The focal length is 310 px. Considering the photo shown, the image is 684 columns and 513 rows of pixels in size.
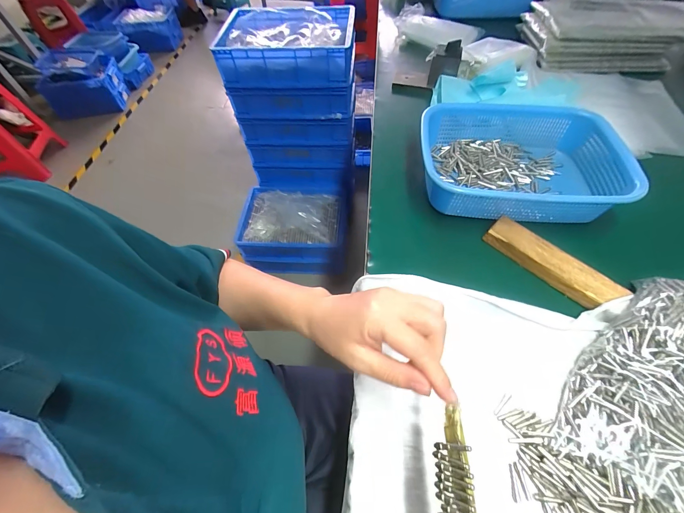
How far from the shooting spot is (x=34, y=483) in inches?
4.93

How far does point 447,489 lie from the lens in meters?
0.215

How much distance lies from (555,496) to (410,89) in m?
0.696

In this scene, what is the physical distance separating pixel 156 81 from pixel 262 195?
1716mm

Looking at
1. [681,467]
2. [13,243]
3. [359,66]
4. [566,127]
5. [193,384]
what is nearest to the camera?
[13,243]

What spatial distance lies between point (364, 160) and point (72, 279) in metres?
1.495

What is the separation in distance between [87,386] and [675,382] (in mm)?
474

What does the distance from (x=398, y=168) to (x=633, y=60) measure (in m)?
0.589

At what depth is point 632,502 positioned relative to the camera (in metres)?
0.265

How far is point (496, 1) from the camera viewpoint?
809 millimetres

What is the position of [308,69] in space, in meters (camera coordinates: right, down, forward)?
(-0.098, -0.547, 0.894)

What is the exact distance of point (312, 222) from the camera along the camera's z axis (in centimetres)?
114.3

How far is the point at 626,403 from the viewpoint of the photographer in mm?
297

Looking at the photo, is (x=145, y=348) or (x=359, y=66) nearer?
(x=145, y=348)

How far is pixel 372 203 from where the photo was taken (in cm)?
48.8

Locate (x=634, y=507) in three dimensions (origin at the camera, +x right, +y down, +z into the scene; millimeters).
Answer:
(253, 217, 264)

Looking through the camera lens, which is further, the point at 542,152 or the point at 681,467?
the point at 542,152

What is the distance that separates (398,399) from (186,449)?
21.2cm

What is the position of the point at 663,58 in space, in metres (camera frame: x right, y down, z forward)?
(0.670, -0.414, 0.637)

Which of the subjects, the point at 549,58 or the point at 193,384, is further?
the point at 549,58

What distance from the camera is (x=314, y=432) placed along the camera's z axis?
403mm

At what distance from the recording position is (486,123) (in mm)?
515

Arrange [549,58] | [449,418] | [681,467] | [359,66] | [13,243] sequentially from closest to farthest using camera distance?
[13,243] < [449,418] < [681,467] < [549,58] < [359,66]
